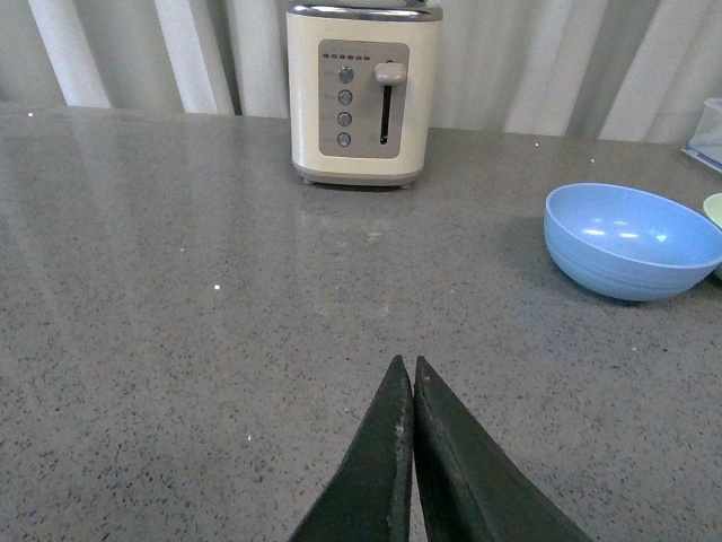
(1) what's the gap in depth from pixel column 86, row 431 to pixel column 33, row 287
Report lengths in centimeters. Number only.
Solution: 10.3
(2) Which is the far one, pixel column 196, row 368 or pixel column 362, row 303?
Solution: pixel column 362, row 303
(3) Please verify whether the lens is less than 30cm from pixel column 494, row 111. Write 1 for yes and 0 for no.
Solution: 0
